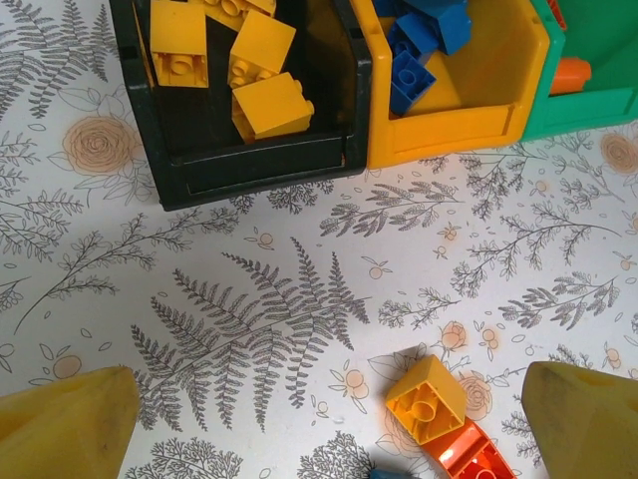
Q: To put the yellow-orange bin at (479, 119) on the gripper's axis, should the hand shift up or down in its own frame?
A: up
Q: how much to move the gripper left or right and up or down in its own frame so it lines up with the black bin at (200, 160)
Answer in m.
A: 0.065 m to the left, then 0.022 m up
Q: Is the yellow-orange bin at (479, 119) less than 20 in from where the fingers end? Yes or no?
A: yes
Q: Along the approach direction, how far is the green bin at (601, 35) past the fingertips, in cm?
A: 28.2 cm
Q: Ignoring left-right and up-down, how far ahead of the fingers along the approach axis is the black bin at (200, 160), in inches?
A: 5.0 in
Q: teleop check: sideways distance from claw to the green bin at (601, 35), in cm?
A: 22.2 cm to the right
